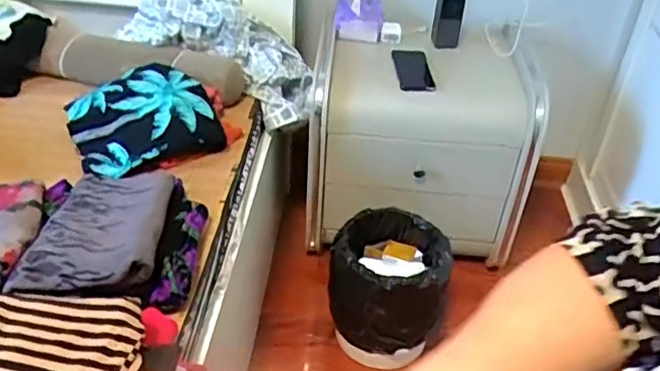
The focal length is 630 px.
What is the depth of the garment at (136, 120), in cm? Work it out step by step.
Opposite edges: (70, 136), (210, 98)
Physical size: about 27.9 cm
Apparent size = sqrt((210 - 70)^2 + (136 - 98)^2) = 145 px
Distance = focal length * physical size / apparent size = 630 * 27.9 / 145 = 121.2 cm
